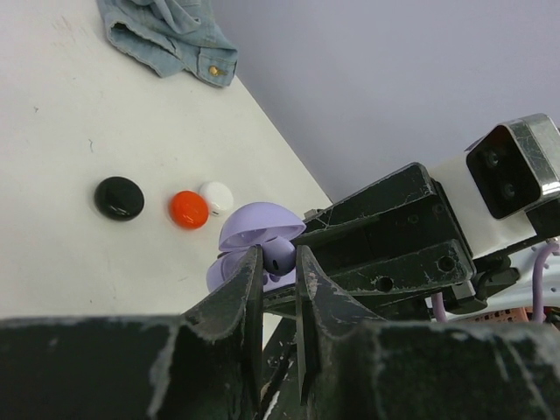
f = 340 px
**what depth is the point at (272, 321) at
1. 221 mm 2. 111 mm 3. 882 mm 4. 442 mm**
4

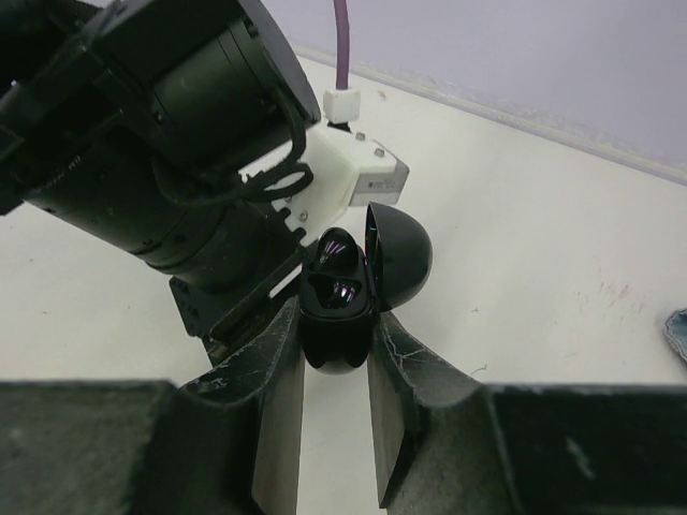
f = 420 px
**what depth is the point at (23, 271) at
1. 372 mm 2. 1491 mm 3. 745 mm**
1

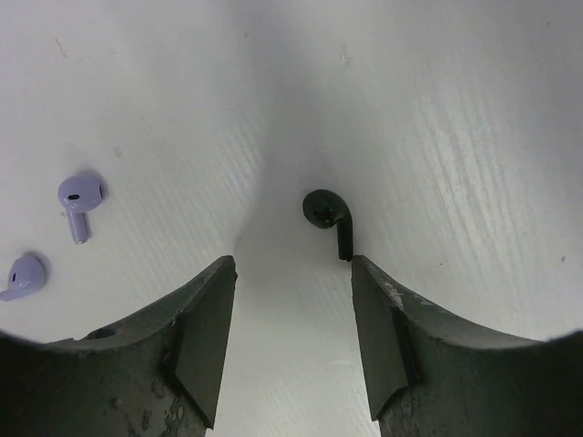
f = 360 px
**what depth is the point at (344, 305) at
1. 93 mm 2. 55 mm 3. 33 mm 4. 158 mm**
4

